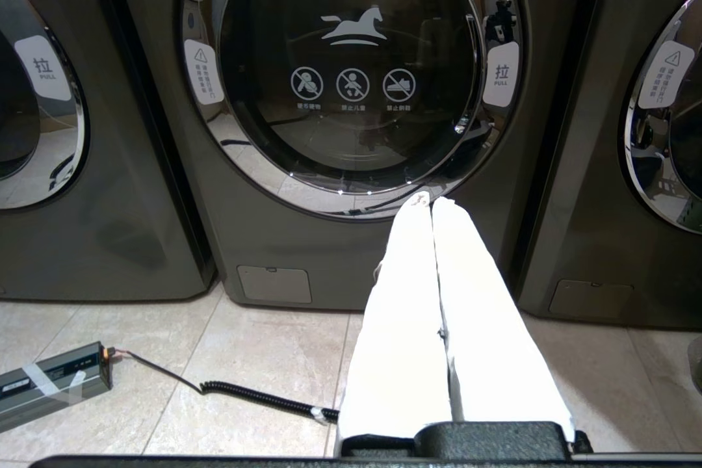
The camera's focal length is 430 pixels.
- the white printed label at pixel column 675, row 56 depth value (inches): 25
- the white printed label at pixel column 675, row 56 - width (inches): 2
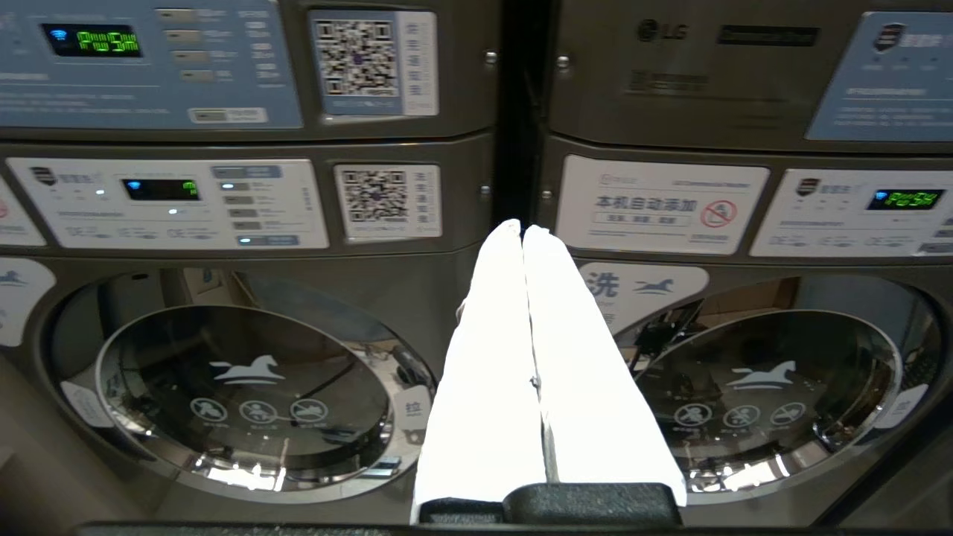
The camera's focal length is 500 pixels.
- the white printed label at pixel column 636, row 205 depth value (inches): 19
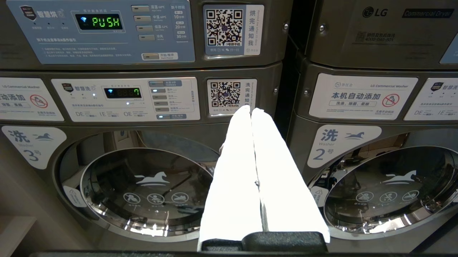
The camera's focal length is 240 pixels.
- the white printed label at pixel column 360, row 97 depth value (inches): 19
